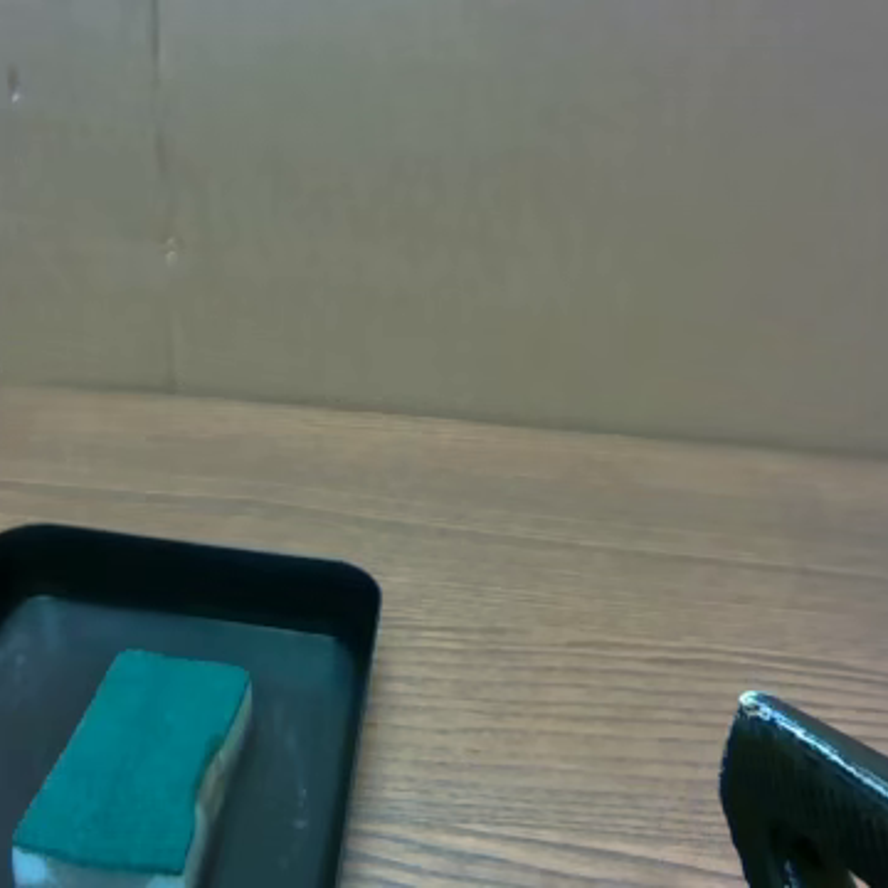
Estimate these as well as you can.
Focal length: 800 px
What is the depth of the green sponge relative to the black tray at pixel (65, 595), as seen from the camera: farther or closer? Closer
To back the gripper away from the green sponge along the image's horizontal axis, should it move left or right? Right
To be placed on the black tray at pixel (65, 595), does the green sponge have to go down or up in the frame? Up
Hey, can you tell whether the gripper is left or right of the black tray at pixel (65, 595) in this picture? Right
